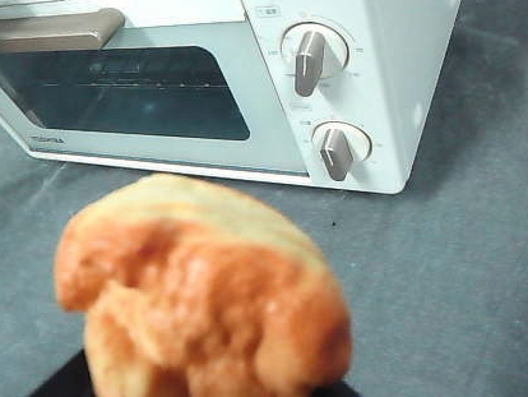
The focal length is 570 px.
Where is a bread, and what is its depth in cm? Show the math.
Position in the image: (218, 318)
Edges: (96, 391), (337, 281)
Apparent span = sqrt((337 - 96)**2 + (391 - 281)**2) = 265 px
Actual span ~ 3.9 cm
Depth = focal length * actual span / apparent span = 570 * 3.9 / 265 = 8.4 cm
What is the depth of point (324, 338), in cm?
7.9
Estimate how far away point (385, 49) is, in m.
0.301
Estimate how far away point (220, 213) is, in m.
0.092
